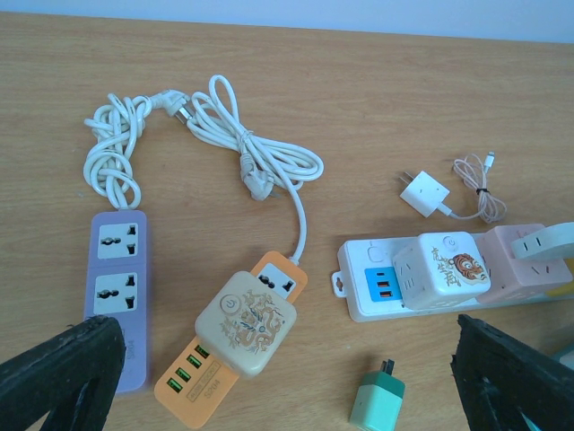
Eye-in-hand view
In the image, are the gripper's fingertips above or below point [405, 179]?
The gripper's fingertips appear below point [405, 179] in the image.
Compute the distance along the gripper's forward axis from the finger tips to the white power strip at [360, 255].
Around 23.1 cm to go.
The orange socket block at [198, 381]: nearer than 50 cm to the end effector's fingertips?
Yes.
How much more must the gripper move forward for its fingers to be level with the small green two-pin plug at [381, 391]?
Looks like 12.3 cm.
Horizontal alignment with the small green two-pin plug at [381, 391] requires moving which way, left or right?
Right.
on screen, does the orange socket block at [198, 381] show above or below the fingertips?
In the image, the orange socket block at [198, 381] is below the fingertips.
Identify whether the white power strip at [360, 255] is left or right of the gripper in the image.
I'm going with right.
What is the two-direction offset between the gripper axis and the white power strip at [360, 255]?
Go 7.2 cm right and 12.2 cm down.
